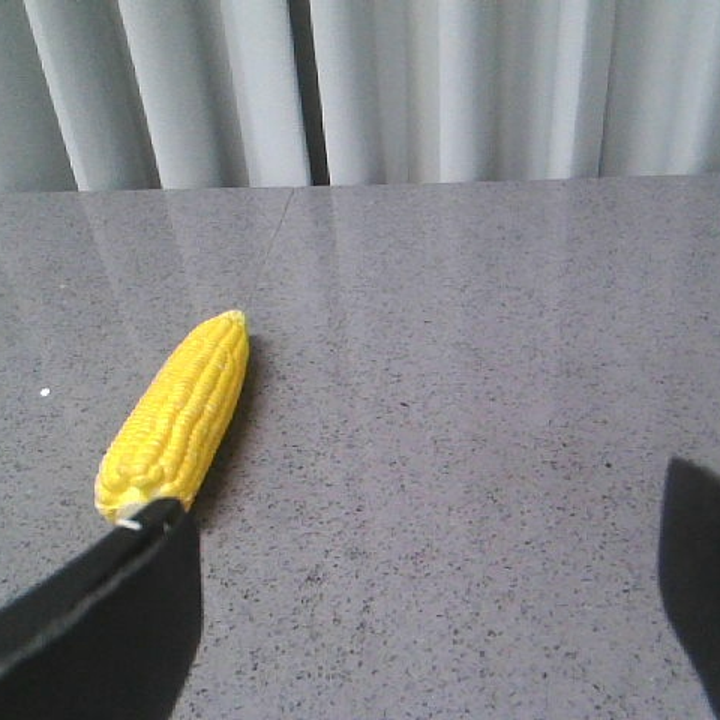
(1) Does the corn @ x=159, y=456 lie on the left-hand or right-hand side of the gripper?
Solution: I'd say left.
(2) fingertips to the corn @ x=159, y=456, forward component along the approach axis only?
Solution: That'd be 213 millimeters.
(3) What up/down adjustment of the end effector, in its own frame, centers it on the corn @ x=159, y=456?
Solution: You'd move 104 millimeters down.
